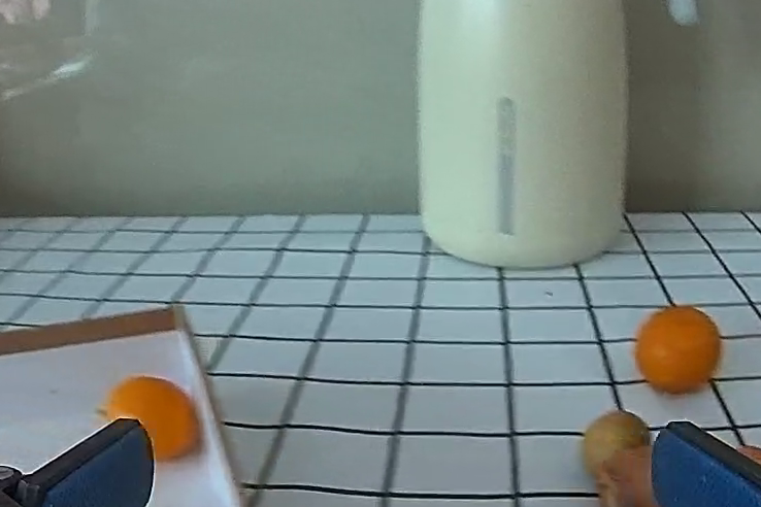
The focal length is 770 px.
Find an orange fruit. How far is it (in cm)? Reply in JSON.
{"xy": [675, 350], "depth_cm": 31.1}
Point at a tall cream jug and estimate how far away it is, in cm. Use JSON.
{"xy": [521, 58], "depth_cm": 41.8}
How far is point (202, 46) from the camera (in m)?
0.573
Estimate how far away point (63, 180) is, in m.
0.618
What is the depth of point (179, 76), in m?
0.582
